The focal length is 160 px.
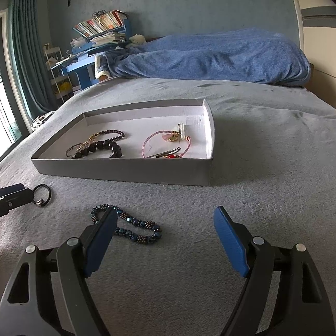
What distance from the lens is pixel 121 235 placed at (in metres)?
0.13

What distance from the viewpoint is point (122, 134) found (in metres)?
0.28

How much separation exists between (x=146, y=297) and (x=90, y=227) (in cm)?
6.6

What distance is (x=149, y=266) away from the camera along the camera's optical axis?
10.7cm

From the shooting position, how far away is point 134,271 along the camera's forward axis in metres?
0.10

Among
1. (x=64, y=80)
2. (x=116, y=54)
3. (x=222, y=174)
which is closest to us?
(x=222, y=174)

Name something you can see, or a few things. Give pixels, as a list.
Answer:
- blue bead bracelet (127, 228)

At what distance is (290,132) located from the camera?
23.8cm

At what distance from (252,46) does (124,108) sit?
35.55 inches

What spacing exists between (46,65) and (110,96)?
1.82 meters

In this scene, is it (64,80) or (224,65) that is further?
(64,80)

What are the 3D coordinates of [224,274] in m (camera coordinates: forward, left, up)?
(0.094, -0.043, -0.080)

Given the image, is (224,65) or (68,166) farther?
(224,65)

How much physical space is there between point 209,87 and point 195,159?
1.638 feet

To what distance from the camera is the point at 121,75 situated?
881 millimetres

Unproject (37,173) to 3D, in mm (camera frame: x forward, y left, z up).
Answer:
(230, 251, -9)

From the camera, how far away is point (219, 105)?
367 millimetres

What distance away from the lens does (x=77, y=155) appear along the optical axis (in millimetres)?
232
